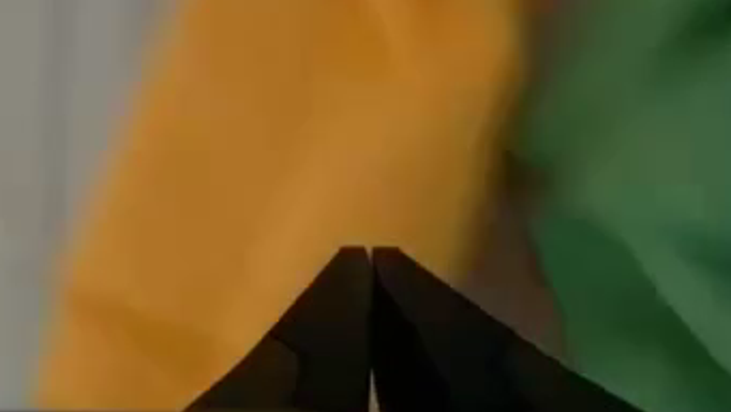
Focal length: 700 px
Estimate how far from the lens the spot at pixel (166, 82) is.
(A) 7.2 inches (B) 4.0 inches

(A)

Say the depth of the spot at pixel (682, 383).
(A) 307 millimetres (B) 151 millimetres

(B)

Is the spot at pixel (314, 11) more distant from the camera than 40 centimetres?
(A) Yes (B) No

(B)

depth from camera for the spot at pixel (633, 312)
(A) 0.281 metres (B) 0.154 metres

(B)

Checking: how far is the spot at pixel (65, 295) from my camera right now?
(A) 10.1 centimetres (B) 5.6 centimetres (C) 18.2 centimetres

(C)

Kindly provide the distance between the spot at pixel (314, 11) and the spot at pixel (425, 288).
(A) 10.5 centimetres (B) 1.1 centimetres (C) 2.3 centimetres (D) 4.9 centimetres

(A)

